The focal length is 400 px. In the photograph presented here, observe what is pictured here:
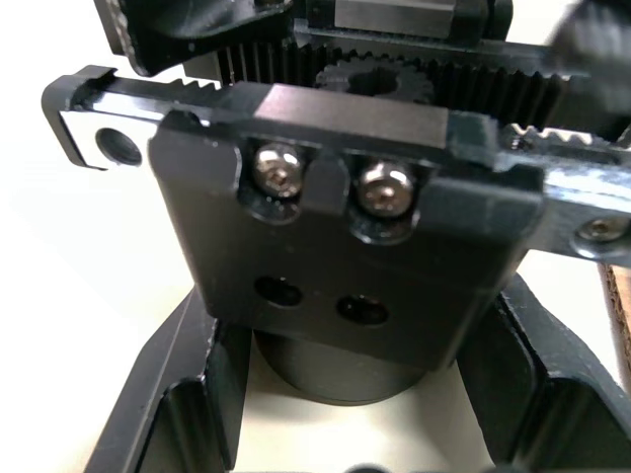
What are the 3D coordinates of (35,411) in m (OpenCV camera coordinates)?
(-0.057, 0.036, 0.081)

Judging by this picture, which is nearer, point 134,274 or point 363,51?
point 363,51

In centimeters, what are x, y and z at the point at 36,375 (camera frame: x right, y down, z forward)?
(-6.1, 3.0, 8.6)

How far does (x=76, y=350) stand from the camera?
9.0 cm

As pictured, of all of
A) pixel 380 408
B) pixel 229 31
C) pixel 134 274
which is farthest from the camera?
pixel 134 274

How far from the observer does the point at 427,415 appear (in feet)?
0.27

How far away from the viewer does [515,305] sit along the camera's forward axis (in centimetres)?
6.6

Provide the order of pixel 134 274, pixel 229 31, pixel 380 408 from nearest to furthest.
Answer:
pixel 229 31 → pixel 380 408 → pixel 134 274

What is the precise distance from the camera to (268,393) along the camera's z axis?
8.5cm

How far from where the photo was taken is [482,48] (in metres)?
0.06

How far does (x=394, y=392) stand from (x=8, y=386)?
0.08 metres

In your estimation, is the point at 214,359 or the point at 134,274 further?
the point at 134,274

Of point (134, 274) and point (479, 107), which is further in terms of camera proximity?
point (134, 274)

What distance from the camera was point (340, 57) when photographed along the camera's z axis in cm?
6.2

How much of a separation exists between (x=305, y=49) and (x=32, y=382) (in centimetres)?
8.8

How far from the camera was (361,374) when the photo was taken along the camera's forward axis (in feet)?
0.23

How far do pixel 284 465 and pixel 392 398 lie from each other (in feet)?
0.09

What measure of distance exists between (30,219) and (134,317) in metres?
0.05

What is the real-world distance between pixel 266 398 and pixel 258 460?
1.2 cm

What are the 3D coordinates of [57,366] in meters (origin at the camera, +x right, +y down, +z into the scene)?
(-0.057, 0.029, 0.087)

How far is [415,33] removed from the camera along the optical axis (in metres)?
0.06

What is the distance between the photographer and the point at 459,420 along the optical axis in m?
0.08
